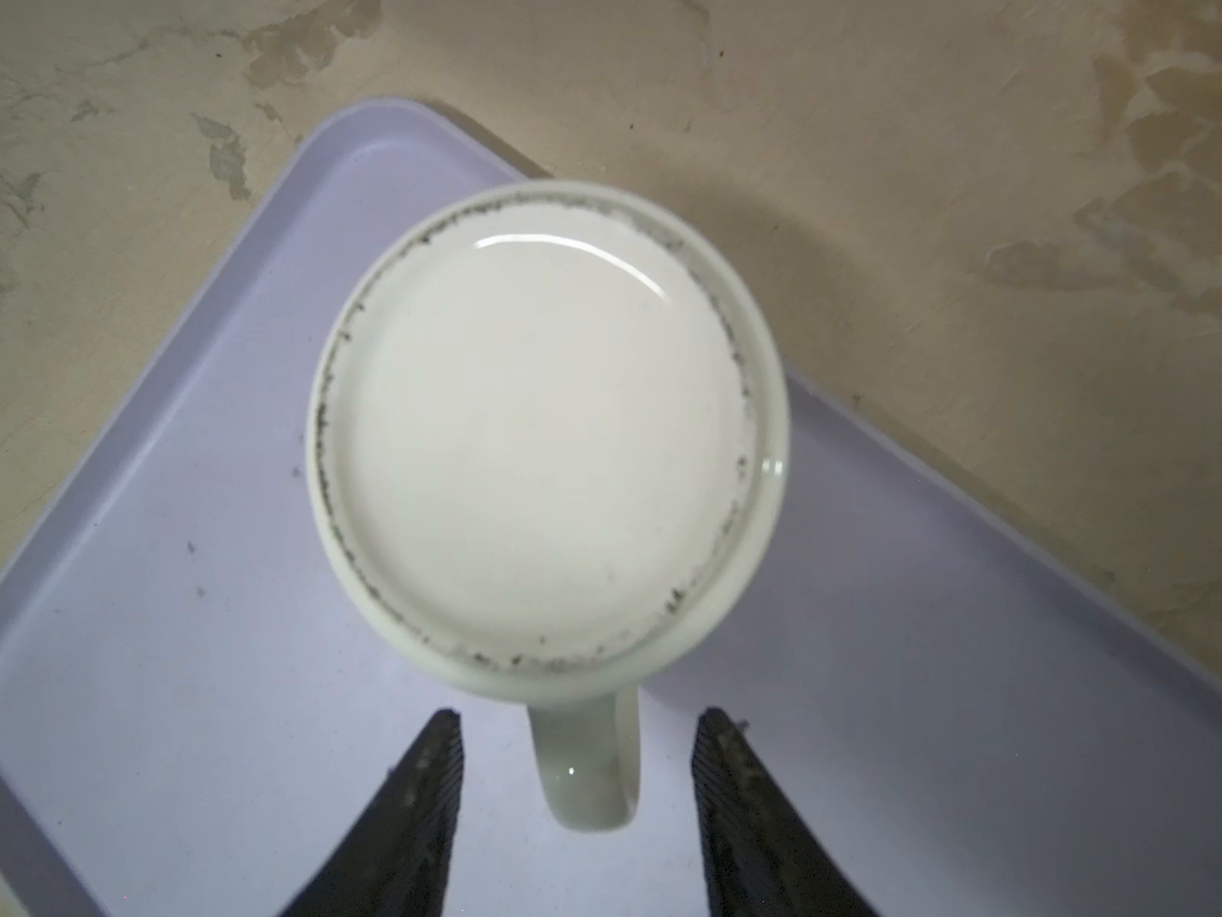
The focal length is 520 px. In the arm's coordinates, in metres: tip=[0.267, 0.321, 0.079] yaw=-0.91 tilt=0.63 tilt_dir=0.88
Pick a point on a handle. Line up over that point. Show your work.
Handle: pixel (588, 774)
Where the gripper would land: (573, 746)
Gap right in the picture ≈ 0.004 m
Gap up in the picture ≈ -0.003 m
Picture right, in the arm's axes = (cos(yaw), sin(yaw)) = (cos(-0.91), sin(-0.91)) = (0.614, -0.790)
Picture up, in the arm's axes = (-sin(yaw), cos(yaw)) = (0.790, 0.614)
Move = gap right * picture right + gap up * picture up = 0.004 * (0.614, -0.790) + (-0.003) * (0.790, 0.614) = (0.000, -0.005) m
Target = tip + move = (0.267, 0.321) + (0.000, -0.005) = (0.267, 0.316) m
Length of the move = sqrt(0.000^2 + (-0.005)^2) = 0.005 m
Lined up already (within 0.02 m)? 0.005 < 0.02, so yes
